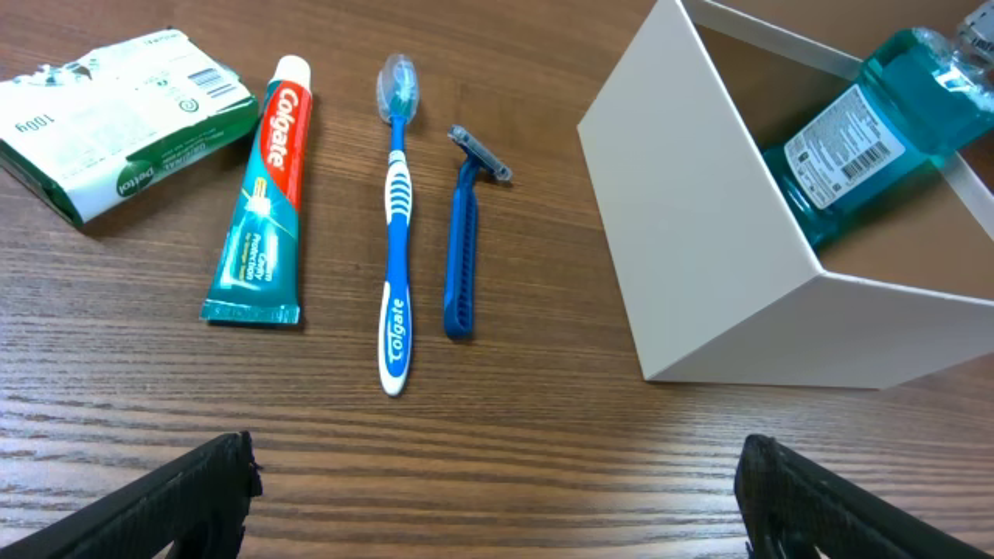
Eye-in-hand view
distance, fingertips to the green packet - 0.20 m.
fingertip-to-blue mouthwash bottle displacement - Right by 0.23 m, up by 0.04 m, forward by 0.22 m.
